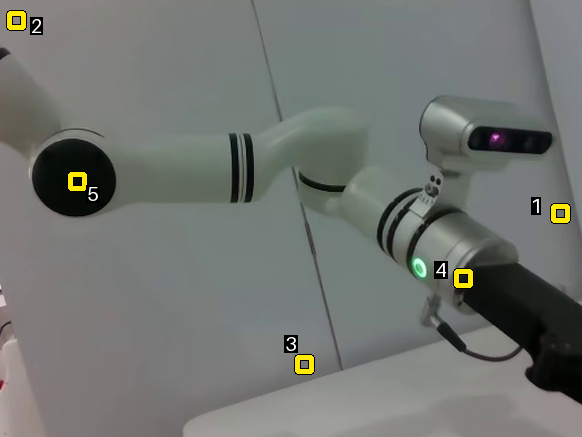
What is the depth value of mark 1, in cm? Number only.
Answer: 99.5
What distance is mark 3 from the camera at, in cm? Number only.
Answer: 92.9
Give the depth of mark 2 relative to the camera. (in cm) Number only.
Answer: 82.9
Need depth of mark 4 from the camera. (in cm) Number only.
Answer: 51.8
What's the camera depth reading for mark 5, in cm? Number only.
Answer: 52.1
